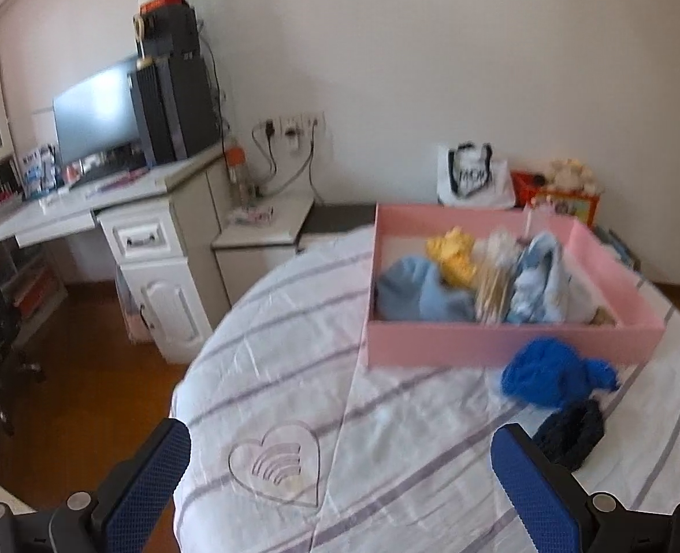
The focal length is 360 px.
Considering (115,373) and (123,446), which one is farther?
(115,373)

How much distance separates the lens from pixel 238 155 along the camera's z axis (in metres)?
1.297

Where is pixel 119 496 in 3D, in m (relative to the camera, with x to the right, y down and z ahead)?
(-0.051, 0.048, 0.059)

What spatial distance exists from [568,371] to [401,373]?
134mm

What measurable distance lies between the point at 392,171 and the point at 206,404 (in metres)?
1.264

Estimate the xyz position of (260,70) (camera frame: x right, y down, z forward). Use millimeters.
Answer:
(-298, -801, 1196)

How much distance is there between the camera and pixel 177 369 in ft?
4.311

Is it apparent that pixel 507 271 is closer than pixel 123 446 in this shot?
Yes

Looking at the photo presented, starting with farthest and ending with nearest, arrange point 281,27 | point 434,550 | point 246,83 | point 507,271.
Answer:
point 246,83 > point 281,27 > point 507,271 > point 434,550

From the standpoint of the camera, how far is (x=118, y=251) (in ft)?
3.411

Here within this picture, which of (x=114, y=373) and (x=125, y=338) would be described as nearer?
(x=114, y=373)

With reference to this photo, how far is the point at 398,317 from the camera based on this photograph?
31.7 cm

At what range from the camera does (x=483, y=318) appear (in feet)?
0.967

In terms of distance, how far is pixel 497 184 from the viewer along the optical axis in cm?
119.3

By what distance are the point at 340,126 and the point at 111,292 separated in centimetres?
161.4

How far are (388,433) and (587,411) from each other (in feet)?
0.472

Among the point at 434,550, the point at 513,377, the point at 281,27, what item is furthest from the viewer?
the point at 281,27

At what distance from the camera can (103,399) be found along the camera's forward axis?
1.179m

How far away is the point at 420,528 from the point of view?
6.68 inches

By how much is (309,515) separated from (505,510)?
0.124 meters

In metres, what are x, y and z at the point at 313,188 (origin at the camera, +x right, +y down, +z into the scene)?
(-0.108, -0.365, 1.443)

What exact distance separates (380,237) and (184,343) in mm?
1085

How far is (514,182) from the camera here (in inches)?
48.85
